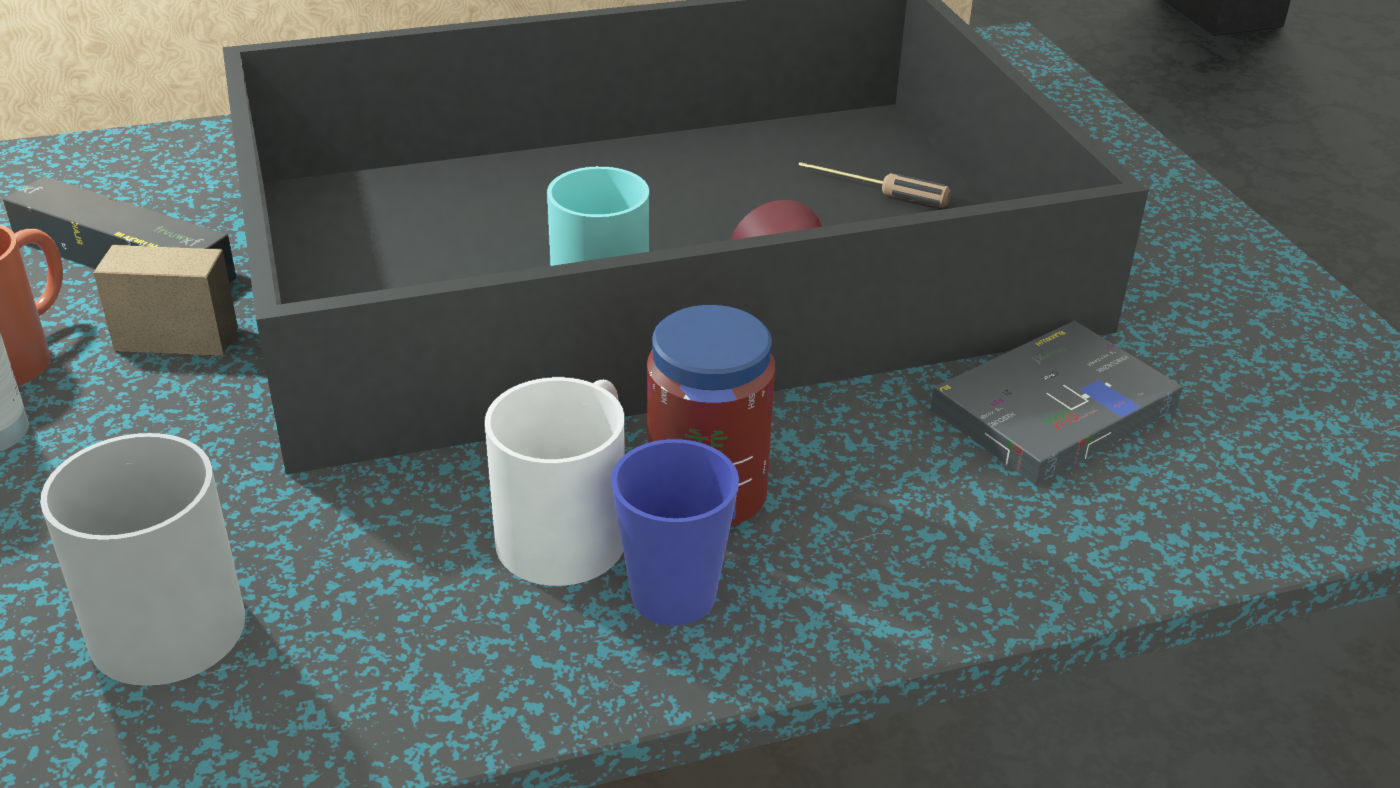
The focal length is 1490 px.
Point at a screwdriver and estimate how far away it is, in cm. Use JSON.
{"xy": [903, 188], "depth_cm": 123.8}
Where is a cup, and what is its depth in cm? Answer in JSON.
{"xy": [674, 547], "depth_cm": 81.1}
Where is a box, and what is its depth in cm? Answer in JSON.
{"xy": [166, 300], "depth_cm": 103.3}
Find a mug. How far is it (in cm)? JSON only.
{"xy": [151, 576], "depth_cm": 77.1}
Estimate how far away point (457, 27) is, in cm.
123.0
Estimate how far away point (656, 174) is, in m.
1.278
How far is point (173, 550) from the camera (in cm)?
77.1
